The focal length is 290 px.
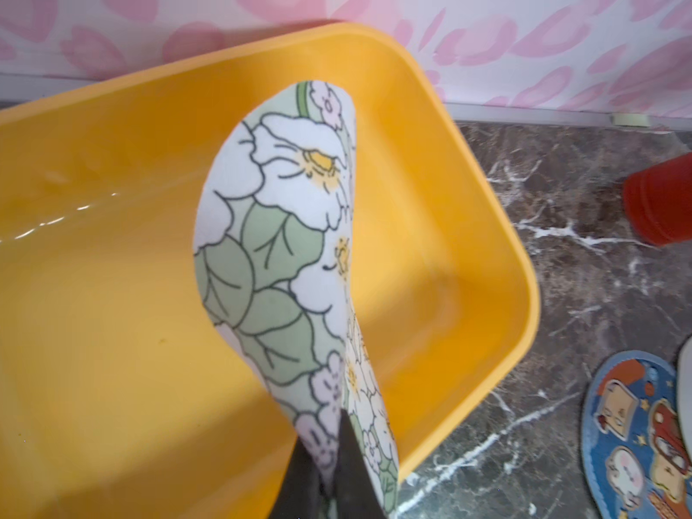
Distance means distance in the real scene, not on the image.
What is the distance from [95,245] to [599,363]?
0.465 metres

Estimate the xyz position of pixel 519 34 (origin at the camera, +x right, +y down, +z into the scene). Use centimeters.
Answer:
(15.9, -19.3, 27.7)

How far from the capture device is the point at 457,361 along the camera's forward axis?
0.701 ft

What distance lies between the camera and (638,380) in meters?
0.327

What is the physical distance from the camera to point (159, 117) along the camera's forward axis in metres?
0.174

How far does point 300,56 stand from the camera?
0.197 meters

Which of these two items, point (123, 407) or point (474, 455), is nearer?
point (123, 407)

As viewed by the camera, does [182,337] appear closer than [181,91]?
No

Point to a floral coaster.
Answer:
[278, 252]

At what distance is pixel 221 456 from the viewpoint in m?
0.187

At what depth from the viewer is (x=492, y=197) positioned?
21.5 cm

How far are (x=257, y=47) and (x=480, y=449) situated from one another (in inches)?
13.12

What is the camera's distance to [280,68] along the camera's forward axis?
19.5 centimetres

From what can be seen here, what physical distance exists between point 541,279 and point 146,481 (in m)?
0.372

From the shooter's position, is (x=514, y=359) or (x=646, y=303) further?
(x=646, y=303)

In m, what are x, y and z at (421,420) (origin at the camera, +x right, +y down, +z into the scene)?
(0.045, 0.092, 0.180)

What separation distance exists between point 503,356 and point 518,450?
13.4cm

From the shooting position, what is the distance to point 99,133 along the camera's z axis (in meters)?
0.159
